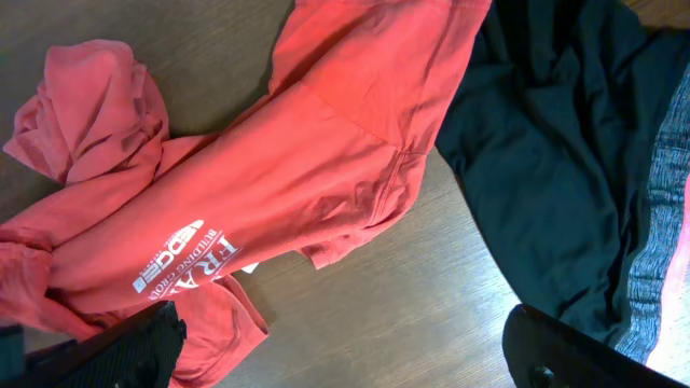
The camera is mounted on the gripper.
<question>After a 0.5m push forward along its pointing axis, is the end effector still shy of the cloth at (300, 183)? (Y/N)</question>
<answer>N</answer>
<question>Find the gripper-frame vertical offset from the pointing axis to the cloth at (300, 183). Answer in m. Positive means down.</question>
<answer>0.062</answer>
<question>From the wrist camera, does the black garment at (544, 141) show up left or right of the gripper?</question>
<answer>right</answer>
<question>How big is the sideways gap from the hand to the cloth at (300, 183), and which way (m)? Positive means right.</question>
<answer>-0.042</answer>
